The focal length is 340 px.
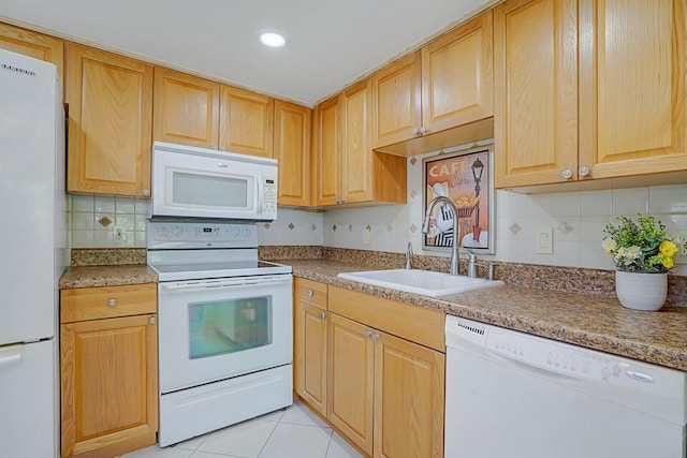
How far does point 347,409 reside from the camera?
5.60 ft

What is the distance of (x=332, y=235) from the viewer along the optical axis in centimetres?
291

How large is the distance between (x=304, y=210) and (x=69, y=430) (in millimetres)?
1974

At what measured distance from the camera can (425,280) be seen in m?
2.02

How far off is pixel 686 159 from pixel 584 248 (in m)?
0.53

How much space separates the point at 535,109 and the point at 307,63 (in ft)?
4.23

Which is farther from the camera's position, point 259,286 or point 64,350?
point 259,286

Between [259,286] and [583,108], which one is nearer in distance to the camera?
[583,108]

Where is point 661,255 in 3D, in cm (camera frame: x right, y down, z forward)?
(97, 8, 104)

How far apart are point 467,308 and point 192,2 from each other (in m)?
1.67

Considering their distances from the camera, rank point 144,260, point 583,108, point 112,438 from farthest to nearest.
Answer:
point 144,260 > point 112,438 > point 583,108

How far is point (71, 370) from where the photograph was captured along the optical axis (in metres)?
1.54

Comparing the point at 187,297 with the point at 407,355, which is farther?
the point at 187,297

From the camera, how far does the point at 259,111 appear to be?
242 cm

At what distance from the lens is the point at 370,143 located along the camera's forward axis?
6.86 feet

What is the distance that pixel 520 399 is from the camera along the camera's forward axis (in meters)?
1.00

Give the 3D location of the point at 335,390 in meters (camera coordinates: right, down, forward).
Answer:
(-0.04, 0.85, 1.80)

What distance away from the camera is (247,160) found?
7.18 feet

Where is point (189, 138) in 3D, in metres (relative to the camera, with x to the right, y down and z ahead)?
(-0.97, -0.57, 2.16)

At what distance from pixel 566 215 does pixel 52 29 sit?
2.60 m

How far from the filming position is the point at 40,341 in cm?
135

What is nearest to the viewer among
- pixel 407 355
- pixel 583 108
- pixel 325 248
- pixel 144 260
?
pixel 583 108

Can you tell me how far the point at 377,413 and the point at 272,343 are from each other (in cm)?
81
